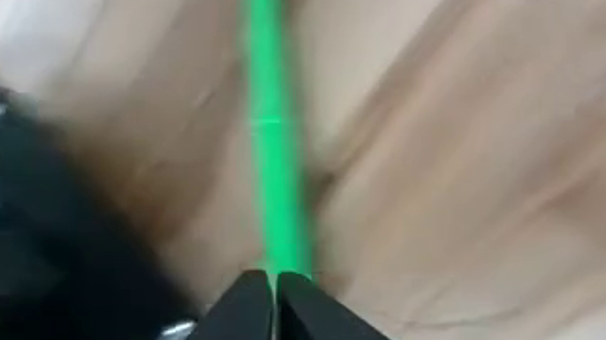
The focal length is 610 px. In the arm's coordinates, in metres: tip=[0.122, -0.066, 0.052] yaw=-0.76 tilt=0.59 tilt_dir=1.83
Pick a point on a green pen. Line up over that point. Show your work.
Green pen: at (265, 97)
Where the gripper would land: (390, 250)
Error right in the image ≈ -0.038 m
Error up in the image ≈ 0.045 m
Image right, in the arm's axes = (cos(yaw), sin(yaw)) = (cos(-0.76), sin(-0.76)) = (0.725, -0.689)
Image up, in the arm's axes = (-sin(yaw), cos(yaw)) = (0.689, 0.725)
Move = error right × image right + error up × image up = -0.038 × (0.725, -0.689) + 0.045 × (0.689, 0.725) = (0.003, 0.059) m
Target = tip + move = (0.122, -0.066) + (0.003, 0.059) = (0.125, -0.007) m
Distance to move = √(0.003² + 0.059²) = 0.059 m
Lined up before the move (within 0.02 m)? 0.059 ≥ 0.02, so no
